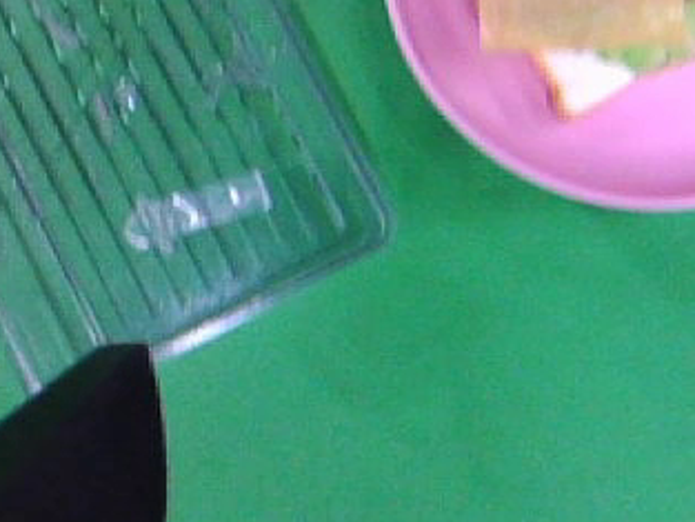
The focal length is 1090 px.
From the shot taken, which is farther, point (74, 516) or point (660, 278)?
point (660, 278)

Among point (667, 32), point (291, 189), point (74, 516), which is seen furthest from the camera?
point (291, 189)

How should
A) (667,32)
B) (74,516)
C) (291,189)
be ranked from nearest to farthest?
1. (74,516)
2. (667,32)
3. (291,189)

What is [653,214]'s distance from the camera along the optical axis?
43.2cm

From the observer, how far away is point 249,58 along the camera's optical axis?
17.10 inches

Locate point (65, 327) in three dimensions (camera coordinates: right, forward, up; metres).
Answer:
(-0.104, 0.434, -0.023)

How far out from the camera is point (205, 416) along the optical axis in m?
0.433

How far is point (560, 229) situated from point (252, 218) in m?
0.121

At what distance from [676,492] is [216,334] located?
0.188m

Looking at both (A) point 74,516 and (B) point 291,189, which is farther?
(B) point 291,189

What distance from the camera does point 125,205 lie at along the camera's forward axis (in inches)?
17.08

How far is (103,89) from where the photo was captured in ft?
1.428

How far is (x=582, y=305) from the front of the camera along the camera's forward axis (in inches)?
17.00

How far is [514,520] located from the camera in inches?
16.97

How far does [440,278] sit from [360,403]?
0.183 ft

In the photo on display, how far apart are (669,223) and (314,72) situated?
155 mm

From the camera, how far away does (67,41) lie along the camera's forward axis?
0.436 meters

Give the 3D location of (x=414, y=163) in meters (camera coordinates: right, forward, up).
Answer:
(0.026, 0.434, 0.038)

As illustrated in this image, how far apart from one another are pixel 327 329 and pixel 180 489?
7.8 centimetres

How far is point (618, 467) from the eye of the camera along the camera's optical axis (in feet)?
1.414

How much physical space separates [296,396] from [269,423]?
0.014 meters

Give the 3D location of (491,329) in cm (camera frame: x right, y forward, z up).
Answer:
(5.6, 43.2, -2.7)
